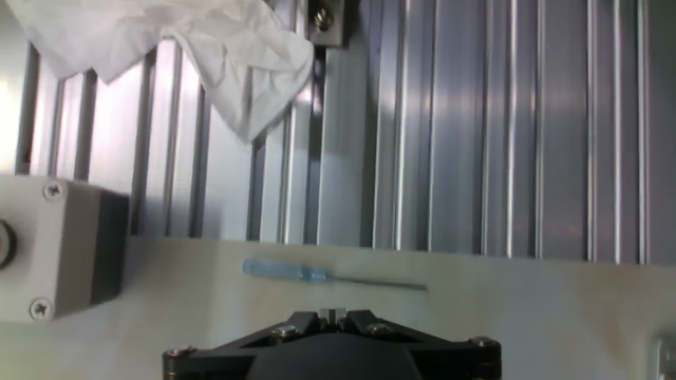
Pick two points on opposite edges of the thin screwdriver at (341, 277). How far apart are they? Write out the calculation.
True size ≈ 12.8 cm
Endpoints: (243, 264), (426, 289)
Size in pixels = sqrt((426 - 243)^2 + (289 - 264)^2) = 185 px
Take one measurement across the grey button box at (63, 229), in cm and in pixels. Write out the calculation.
True size ≈ 7.1 cm
Endpoints: (63, 179), (63, 315)
Size in pixels = 315 - 179 = 136 px
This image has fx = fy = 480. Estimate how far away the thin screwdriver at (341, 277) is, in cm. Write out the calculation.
Depth = focal length * true size / size in pixels = 480 * 12.8 / 185 = 33.2 cm
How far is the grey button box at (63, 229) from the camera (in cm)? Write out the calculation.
Depth = focal length * true size / size in pixels = 480 * 7.1 / 136 = 25.1 cm
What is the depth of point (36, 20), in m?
0.331
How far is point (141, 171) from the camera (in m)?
0.332
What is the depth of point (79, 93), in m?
0.334
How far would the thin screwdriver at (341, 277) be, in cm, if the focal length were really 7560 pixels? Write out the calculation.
Depth = focal length * true size / size in pixels = 7560 * 12.8 / 185 = 523.1 cm
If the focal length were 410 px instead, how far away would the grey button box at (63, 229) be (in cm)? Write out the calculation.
Depth = focal length * true size / size in pixels = 410 * 7.1 / 136 = 21.4 cm
